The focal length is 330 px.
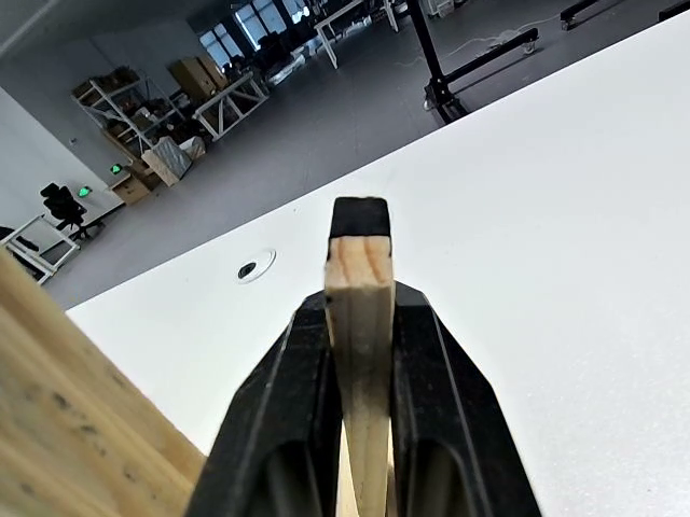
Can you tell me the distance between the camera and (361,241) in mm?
66

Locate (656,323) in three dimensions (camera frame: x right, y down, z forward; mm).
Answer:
(145, 24, 159)

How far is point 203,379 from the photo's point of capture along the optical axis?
0.296m

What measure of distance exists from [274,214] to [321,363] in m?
0.441

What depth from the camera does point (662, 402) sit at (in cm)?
13.8

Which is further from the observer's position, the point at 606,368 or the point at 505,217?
the point at 505,217

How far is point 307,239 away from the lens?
377 mm

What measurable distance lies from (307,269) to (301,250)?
4.2cm

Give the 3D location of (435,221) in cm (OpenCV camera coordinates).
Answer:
(6.7, -4.7, 28.8)

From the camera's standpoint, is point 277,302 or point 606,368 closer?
point 606,368

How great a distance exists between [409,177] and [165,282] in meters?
0.398

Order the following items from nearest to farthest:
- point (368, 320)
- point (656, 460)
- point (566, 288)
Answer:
point (368, 320) < point (656, 460) < point (566, 288)

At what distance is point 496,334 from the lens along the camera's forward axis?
19.2 cm

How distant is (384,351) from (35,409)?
0.076 meters

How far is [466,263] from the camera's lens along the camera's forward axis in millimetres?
239

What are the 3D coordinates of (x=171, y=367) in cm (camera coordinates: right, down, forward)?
(-19.1, 9.6, 33.5)

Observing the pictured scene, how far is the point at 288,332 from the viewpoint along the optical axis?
6.9 centimetres

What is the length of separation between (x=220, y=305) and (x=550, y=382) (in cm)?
33.0

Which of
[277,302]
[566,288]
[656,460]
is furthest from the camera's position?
[277,302]

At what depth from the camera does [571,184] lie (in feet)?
0.795

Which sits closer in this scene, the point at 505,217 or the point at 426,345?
the point at 426,345

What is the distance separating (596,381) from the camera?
6.10 inches

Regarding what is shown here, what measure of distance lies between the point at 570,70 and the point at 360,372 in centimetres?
42.6
